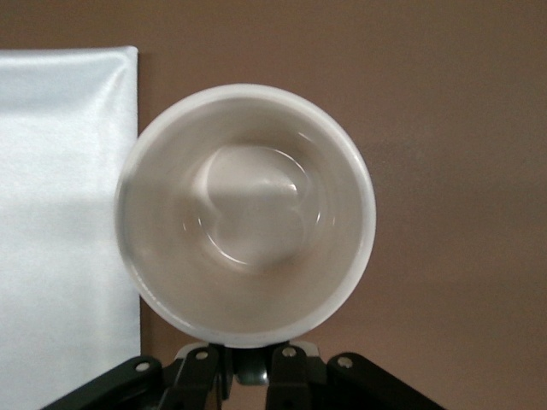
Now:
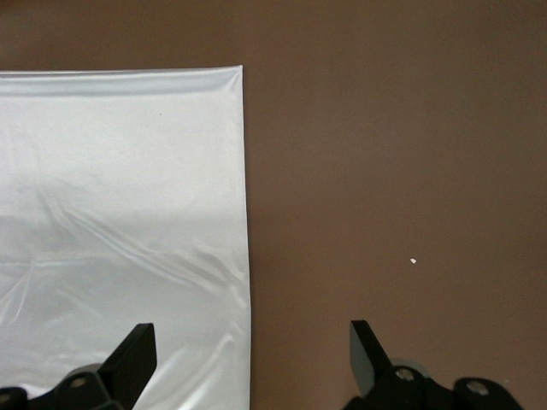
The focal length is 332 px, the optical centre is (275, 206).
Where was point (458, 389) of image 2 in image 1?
on the gripper
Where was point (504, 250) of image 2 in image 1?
out of view
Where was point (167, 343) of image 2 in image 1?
out of view
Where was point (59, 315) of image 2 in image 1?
out of view
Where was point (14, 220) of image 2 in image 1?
out of view
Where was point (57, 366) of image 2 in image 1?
out of view
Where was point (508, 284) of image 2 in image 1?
out of view
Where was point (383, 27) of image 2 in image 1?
out of view
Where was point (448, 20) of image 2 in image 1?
out of view
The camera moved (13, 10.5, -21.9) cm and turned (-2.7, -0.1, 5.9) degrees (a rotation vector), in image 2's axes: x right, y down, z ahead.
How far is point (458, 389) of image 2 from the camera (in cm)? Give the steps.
Match in image 1: it moves with the camera, so can't triangulate
Depth ≈ 9.6 cm
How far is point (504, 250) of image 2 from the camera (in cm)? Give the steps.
Match in image 1: out of view, so can't triangulate
Depth ≈ 59.8 cm
